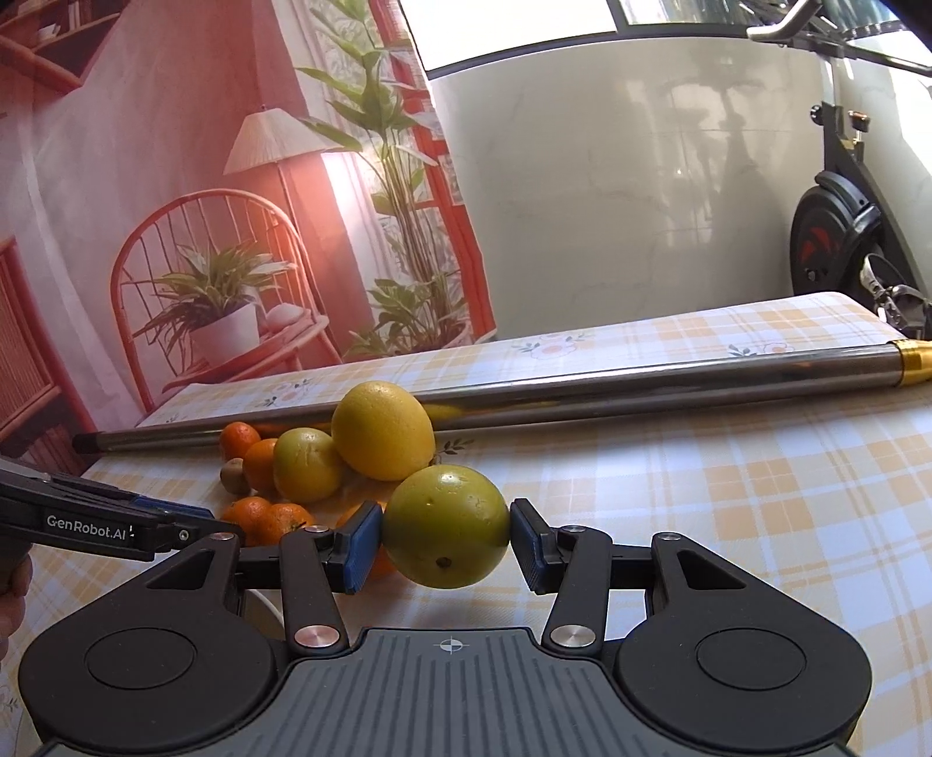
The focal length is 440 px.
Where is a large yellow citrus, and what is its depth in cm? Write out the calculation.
Position in the image: (383, 432)
Opposite edges: (340, 455), (423, 407)
Apparent span = sqrt((423 - 340)^2 + (455 - 407)^2) = 96 px
Physical span: about 5.4 cm
Depth = focal length * physical span / apparent span = 440 * 5.4 / 96 = 24.8 cm
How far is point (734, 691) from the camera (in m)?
0.04
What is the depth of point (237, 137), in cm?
65.4
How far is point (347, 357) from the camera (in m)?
0.94
